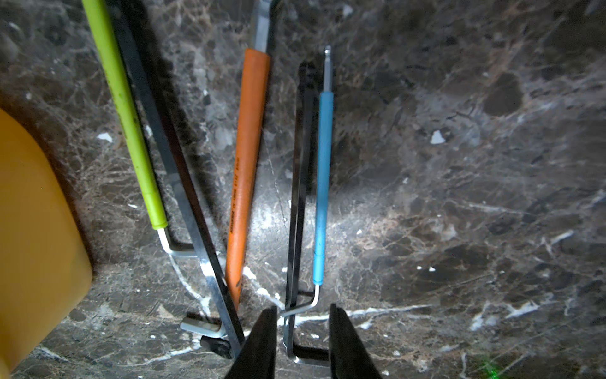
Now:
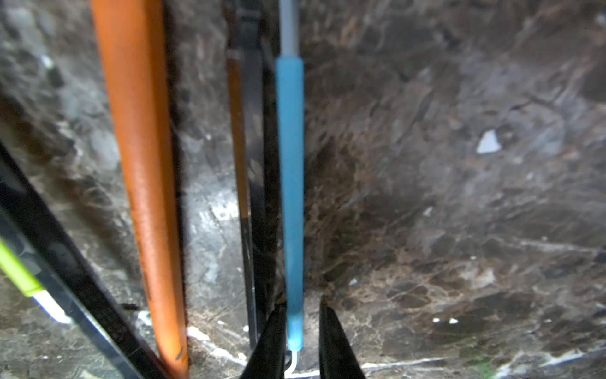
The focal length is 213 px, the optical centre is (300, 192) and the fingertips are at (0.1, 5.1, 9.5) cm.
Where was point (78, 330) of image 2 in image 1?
[169, 265]
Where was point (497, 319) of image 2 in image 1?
[464, 269]
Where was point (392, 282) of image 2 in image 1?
[385, 233]
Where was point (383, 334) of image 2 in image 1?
[381, 279]
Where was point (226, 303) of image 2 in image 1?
[272, 247]
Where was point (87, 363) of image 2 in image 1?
[165, 298]
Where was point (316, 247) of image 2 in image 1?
[335, 204]
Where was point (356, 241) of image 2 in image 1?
[361, 201]
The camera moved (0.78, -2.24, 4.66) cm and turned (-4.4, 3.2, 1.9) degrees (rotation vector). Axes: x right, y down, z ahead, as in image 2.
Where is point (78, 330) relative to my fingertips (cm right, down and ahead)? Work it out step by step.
In image 1: (169, 265)
Lens distortion: small
Without the rotation = (169, 265) rotated by (4.4, -3.2, -1.9) degrees = (158, 254)
Shift in x = 158 - 78 = 80 px
Pixels from centre = 158 - 300 = -142 px
Depth = (focal length * move right - pixels from centre * move ahead) / shift = (213 * 0.78 - (-142) * 4.66) / 80 = (166.14 - (-661.72)) / 80 = 827.86 / 80 = 10.3 cm
Right of the camera: about -10.8 cm
Down from the camera: about 6.2 cm
Offset = (right, down, depth) - fingertips = (-10.8, 6.2, 10.3) - (0.1, 5.1, 9.5) = (-10.9, 1.1, 0.8) cm
If I closed now, would that point be between the fingertips? no
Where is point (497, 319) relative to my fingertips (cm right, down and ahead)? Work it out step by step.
In image 1: (464, 269)
Lens distortion: small
Without the rotation = (464, 269) rotated by (4.4, -3.2, -1.9) degrees = (444, 243)
Shift in y = 243 - 319 = -76 px
Pixels from centre = 243 - 192 = 51 px
Depth = (focal length * move down - pixels from centre * move ahead) / shift = (213 * (-2.24) - 51 * 4.66) / (-76) = (-477.12 - 237.66) / (-76) = -714.78 / (-76) = 9.4 cm
Right of the camera: about 8.8 cm
Down from the camera: about 5.2 cm
Offset = (right, down, depth) - fingertips = (8.8, 5.2, 9.4) - (0.1, 5.1, 9.5) = (8.7, 0.1, -0.1) cm
If I closed now, would that point be between the fingertips? no
